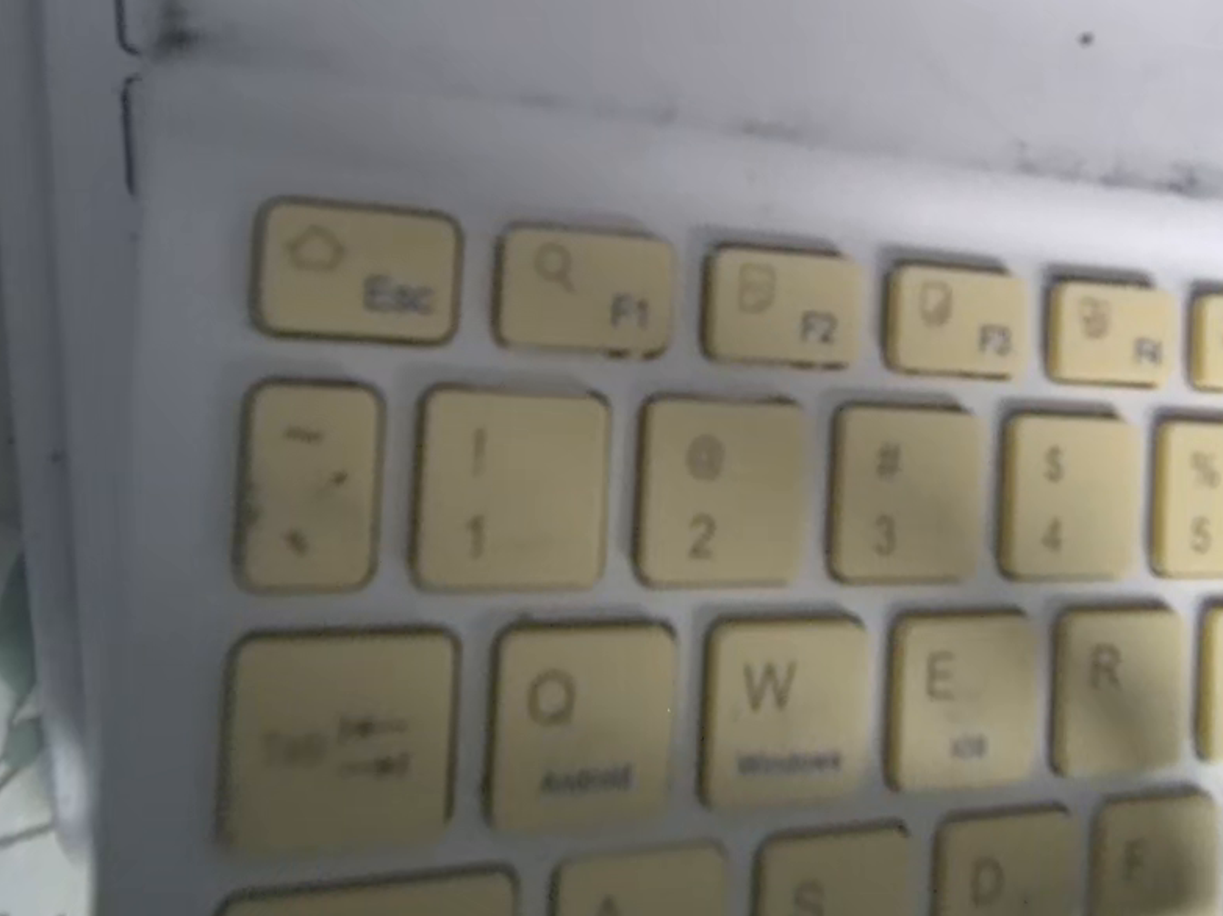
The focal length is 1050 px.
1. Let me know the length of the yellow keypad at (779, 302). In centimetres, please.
1.3 centimetres
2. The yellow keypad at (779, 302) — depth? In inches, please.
3.4 inches
